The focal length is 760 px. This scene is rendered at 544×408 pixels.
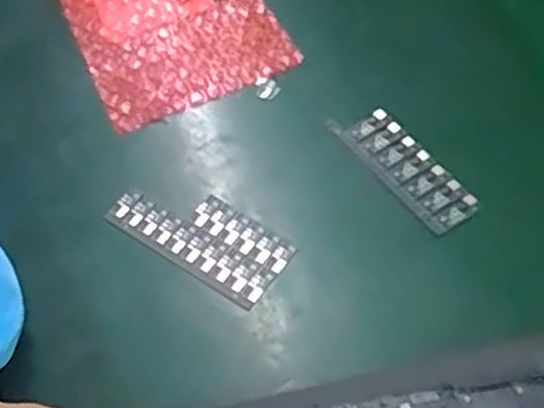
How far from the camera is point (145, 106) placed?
445mm

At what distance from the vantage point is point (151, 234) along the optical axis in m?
0.400

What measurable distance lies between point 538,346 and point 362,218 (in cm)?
29.3

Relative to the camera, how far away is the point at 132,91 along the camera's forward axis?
0.456m

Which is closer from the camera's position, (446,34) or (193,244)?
(193,244)

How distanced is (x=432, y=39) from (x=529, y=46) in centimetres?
6.8

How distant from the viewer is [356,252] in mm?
616

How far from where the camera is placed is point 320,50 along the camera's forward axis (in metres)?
0.625

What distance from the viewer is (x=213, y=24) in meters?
0.482

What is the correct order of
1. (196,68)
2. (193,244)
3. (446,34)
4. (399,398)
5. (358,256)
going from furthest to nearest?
(358,256)
(446,34)
(196,68)
(193,244)
(399,398)

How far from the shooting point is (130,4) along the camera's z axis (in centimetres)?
49.8

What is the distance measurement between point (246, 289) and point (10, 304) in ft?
0.372

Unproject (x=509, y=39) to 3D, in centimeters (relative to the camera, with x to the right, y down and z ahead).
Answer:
(15.1, -10.5, 50.8)

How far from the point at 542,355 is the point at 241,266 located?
144mm

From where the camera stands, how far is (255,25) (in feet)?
1.559

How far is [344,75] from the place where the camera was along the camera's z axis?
2.000ft

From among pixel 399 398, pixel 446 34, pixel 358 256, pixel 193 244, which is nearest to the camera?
pixel 399 398

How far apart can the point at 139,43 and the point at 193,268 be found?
0.170m

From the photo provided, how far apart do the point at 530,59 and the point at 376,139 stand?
0.465ft

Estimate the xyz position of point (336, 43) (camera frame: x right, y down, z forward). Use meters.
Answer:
(0.050, -0.127, 0.617)

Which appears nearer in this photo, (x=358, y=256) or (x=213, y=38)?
(x=213, y=38)

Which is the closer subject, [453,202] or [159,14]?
[453,202]

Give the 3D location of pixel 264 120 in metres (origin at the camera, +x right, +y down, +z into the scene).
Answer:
(-0.008, -0.073, 0.676)
